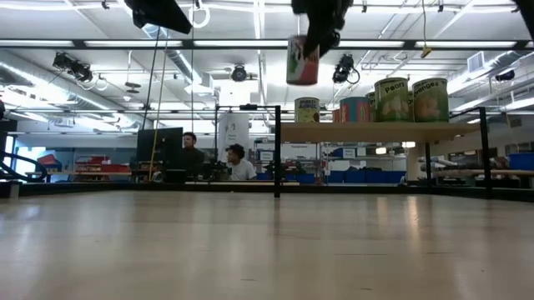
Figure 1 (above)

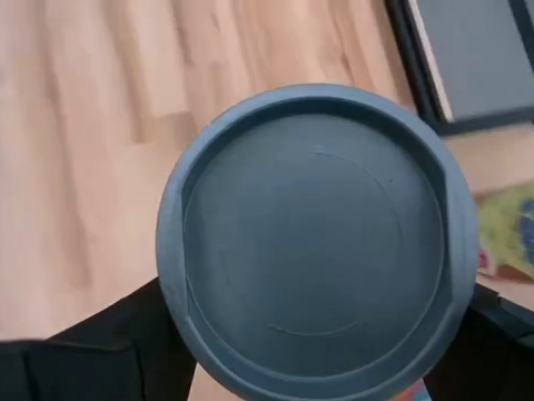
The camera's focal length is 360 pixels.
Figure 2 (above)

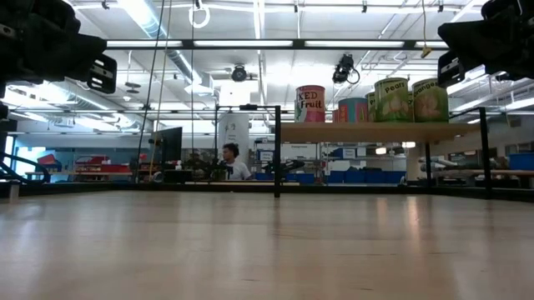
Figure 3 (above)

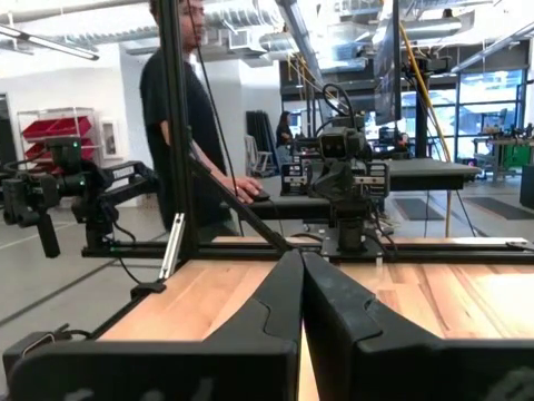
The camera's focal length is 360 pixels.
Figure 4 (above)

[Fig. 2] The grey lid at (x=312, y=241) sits 4 inches from the camera.
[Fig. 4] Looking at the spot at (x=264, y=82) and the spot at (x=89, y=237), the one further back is the spot at (x=264, y=82).
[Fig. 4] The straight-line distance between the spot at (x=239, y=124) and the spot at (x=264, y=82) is 28 inches.
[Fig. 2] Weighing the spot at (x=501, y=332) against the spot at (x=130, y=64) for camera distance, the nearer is the spot at (x=501, y=332).
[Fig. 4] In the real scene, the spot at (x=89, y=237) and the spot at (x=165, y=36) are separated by 19 inches, point to point.
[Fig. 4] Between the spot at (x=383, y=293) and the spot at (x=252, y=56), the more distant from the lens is the spot at (x=252, y=56).
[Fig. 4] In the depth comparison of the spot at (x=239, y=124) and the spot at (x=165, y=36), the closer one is the spot at (x=165, y=36).
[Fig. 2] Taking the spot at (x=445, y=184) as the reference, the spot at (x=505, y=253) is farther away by 5 inches.
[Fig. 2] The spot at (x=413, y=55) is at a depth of 16 inches.
